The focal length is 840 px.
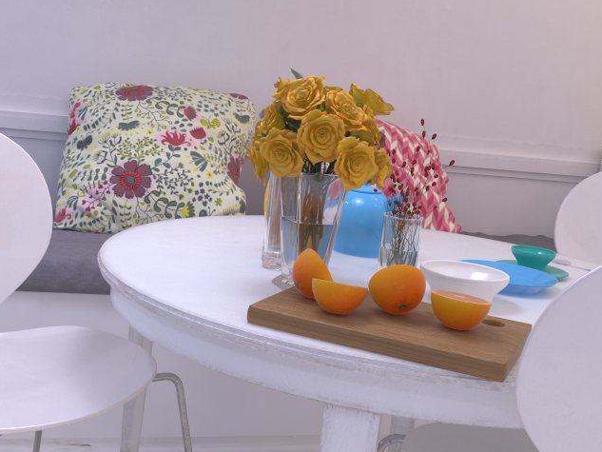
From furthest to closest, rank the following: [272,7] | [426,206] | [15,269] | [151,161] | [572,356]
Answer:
[272,7], [426,206], [151,161], [15,269], [572,356]

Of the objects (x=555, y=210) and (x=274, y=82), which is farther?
(x=555, y=210)

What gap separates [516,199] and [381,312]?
220cm

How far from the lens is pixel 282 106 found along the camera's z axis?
1280mm

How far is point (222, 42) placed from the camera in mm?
2819

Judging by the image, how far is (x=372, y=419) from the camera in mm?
1095

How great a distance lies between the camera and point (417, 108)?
3.07 metres

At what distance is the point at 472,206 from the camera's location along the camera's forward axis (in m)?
3.21

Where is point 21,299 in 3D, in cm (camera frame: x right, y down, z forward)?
(-69, 18, 206)

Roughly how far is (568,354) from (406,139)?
1858 millimetres

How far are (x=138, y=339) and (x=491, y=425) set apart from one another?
0.85 m

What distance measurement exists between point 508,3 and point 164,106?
4.54 feet

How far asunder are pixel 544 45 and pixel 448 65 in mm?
397

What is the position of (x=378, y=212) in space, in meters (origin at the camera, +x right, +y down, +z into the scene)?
(0.15, -0.03, 1.67)

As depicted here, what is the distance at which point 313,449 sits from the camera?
2.27m

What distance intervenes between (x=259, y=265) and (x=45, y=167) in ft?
4.81

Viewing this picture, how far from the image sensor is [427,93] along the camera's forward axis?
3.07 meters

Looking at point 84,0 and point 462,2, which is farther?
point 462,2

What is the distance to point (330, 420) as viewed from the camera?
111 centimetres

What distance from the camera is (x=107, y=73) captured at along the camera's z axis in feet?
8.97

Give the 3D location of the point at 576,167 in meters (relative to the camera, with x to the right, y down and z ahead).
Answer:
(1.06, -0.23, 3.28)

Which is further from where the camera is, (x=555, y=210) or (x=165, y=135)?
(x=555, y=210)

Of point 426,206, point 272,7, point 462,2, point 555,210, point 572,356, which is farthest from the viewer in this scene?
point 555,210
